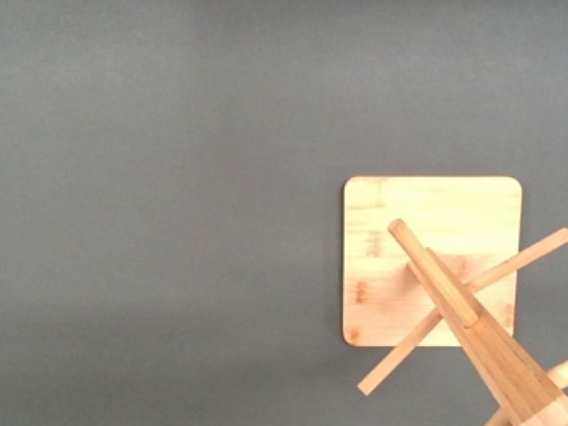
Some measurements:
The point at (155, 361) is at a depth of 0.606 metres.
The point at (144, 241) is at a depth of 0.593 metres.
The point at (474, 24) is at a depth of 0.556 metres.
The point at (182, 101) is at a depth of 0.577 metres.
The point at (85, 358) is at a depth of 0.609 metres.
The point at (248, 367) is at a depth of 0.601 metres.
